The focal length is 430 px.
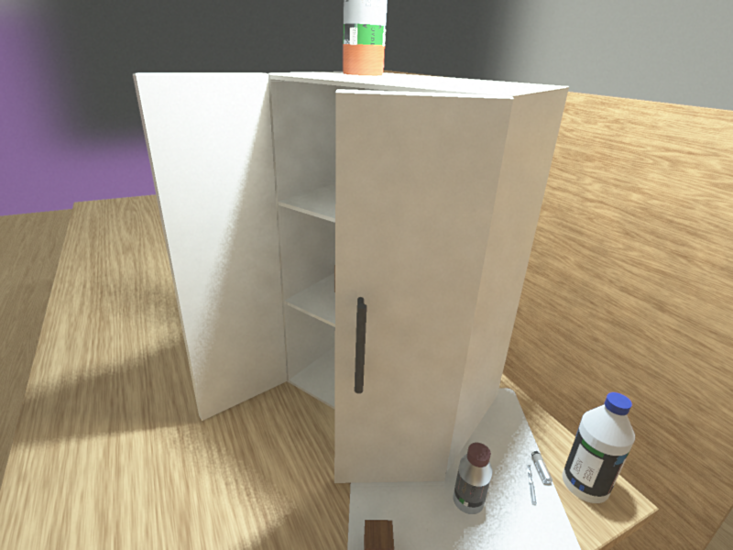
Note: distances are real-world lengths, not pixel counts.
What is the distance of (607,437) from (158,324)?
902 mm

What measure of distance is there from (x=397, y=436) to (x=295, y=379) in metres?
0.29

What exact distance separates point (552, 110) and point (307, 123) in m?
0.35

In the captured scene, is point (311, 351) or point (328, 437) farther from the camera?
point (311, 351)

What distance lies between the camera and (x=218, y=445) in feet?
2.29

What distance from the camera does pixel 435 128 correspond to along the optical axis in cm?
41.0

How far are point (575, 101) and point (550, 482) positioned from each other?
2.627 feet

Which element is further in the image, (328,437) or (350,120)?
(328,437)

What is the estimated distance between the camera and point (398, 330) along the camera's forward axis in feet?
1.69

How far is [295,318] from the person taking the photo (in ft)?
2.58

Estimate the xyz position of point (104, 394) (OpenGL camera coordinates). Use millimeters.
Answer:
(-477, -218, -788)

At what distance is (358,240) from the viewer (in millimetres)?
460

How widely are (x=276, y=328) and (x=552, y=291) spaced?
0.75 metres

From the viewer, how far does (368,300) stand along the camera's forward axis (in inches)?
19.48

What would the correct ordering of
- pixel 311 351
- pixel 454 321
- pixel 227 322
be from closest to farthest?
pixel 454 321 < pixel 227 322 < pixel 311 351

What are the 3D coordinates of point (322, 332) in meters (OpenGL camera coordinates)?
(-0.090, -0.115, -0.871)

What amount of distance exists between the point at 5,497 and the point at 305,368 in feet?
1.56

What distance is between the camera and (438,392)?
0.56 metres

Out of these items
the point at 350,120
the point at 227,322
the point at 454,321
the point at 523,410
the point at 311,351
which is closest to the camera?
the point at 350,120

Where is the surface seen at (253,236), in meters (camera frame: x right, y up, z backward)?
(-0.173, 0.060, -0.661)

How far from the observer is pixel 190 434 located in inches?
28.10

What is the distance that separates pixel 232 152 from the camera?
1.939 ft

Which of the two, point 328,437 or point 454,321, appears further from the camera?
point 328,437
